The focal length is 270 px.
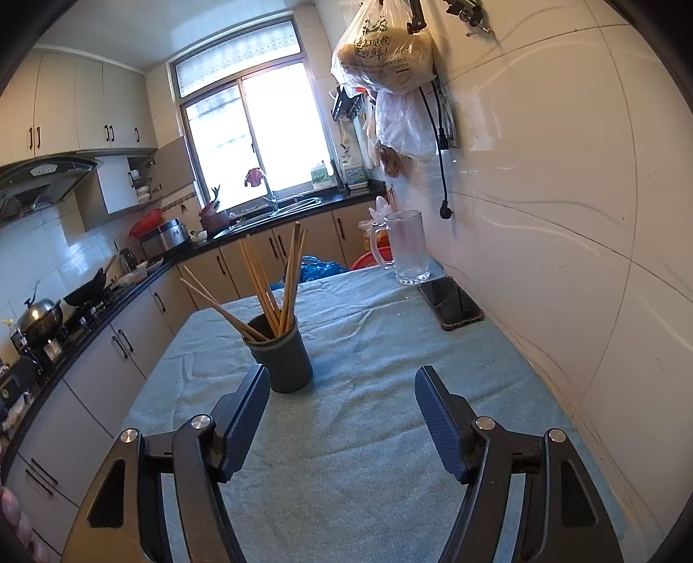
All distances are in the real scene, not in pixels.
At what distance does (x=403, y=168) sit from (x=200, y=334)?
0.979 m

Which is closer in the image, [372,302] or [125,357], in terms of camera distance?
[372,302]

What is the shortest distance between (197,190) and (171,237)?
596mm

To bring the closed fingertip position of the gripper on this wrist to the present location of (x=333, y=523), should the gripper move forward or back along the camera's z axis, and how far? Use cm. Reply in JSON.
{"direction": "forward", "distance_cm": 6.0}

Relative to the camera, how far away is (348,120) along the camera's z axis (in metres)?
1.573

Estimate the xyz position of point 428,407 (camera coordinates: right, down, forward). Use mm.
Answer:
(35, 44, 97)

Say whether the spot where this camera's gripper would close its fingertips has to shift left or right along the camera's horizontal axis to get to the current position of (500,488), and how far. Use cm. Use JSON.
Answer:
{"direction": "right", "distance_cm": 3.9}

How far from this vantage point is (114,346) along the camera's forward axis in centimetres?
86.4

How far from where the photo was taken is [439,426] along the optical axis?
0.083 m

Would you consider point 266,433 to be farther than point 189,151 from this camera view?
No

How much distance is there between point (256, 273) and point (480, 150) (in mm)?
515

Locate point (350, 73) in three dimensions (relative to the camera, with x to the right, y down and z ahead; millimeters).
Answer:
(22, -570, 491)

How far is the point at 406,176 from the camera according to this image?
100.3 cm

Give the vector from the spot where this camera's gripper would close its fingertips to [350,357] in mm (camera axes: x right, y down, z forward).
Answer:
(12, 56, 284)

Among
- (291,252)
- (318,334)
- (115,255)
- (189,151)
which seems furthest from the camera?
(189,151)

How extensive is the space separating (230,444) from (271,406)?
313 millimetres

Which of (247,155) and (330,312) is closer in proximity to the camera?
(330,312)

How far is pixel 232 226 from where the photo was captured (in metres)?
1.887

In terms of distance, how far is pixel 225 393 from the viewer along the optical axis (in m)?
0.394

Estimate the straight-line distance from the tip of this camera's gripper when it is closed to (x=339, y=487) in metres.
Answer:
0.187

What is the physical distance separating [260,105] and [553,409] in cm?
239.0

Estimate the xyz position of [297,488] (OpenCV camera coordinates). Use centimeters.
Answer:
(-4.8, 20.5, 23.2)

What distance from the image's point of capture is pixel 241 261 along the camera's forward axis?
5.154ft

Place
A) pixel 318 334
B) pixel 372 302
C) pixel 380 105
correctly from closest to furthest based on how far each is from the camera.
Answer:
pixel 318 334 → pixel 372 302 → pixel 380 105

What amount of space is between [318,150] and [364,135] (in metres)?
0.604

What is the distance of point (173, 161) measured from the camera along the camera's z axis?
165.0 cm

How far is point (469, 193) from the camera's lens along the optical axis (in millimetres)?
568
